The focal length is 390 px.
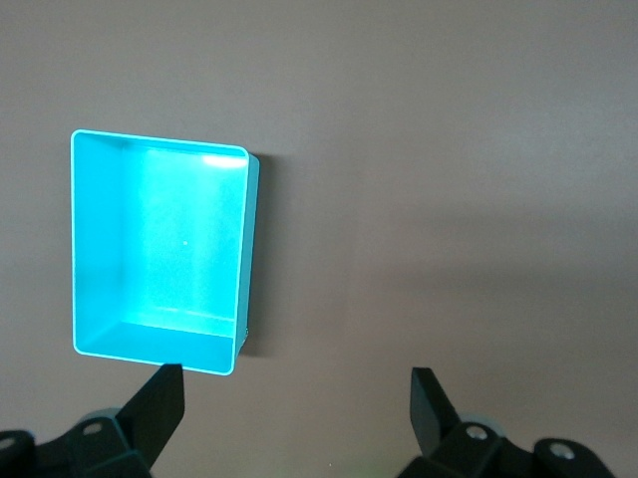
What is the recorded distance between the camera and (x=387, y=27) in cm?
54.8

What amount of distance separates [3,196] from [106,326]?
0.276m

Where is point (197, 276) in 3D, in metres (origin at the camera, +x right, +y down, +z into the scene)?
(-0.204, 0.054, 0.633)

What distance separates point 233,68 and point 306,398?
0.544 metres

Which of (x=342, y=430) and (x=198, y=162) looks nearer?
(x=198, y=162)

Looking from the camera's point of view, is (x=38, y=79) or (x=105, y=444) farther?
(x=38, y=79)

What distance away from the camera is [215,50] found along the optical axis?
570 mm

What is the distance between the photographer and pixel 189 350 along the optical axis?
0.596 meters

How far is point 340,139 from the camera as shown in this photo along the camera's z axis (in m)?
0.580

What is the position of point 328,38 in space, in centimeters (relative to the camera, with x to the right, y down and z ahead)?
(0.9, -29.7, 55.6)

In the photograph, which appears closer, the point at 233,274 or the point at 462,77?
the point at 462,77

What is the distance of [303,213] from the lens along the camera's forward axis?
23.75 inches

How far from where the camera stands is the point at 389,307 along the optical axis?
2.033 ft

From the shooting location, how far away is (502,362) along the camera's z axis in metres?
0.623

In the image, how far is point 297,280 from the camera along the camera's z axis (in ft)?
2.042

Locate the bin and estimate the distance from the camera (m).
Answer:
(241, 249), 0.521 m

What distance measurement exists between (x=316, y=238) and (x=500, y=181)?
11.43 inches

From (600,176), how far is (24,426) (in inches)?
41.86
